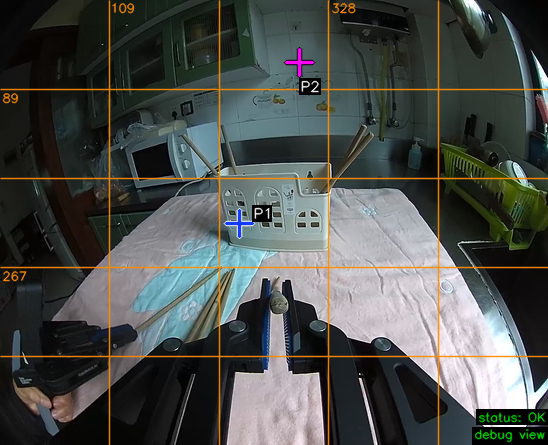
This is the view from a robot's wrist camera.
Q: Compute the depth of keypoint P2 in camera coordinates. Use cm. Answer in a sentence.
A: The depth is 81.5 cm.
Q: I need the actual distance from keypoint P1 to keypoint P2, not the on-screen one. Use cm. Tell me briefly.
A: About 98.3 cm, straight-line.
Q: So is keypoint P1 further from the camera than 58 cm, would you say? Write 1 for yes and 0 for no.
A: 0
